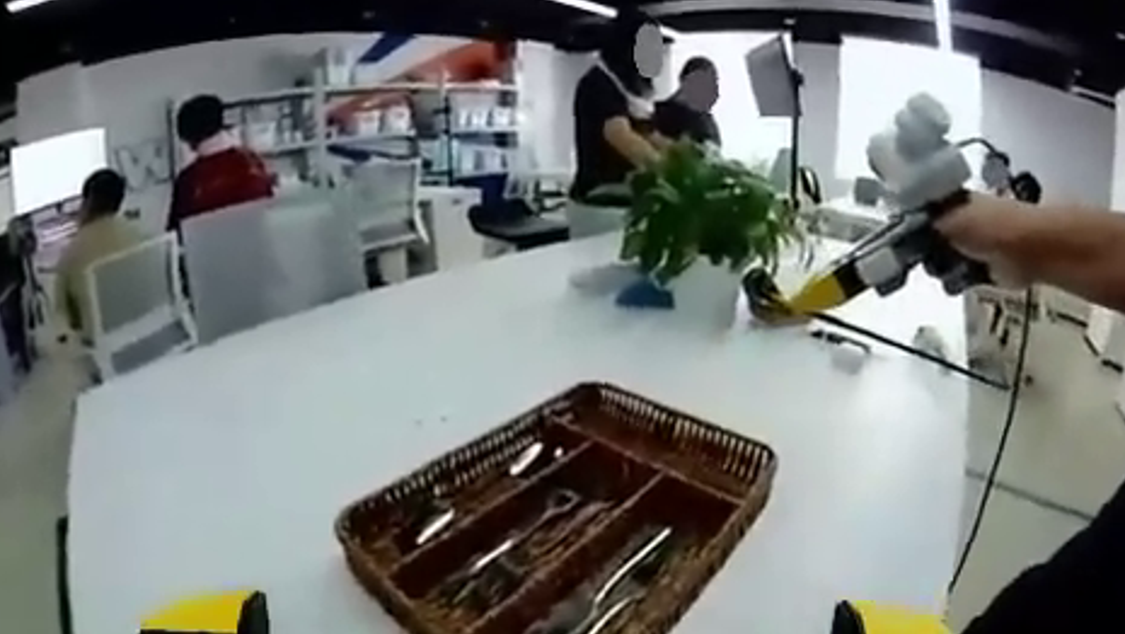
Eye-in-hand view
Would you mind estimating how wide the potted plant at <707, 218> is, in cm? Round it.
Roughly 26 cm.
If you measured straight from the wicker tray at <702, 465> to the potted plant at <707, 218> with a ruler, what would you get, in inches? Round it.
It comes to 19 in.
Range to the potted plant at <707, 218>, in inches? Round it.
Around 32 in.
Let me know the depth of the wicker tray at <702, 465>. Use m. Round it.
0.52 m from the camera.
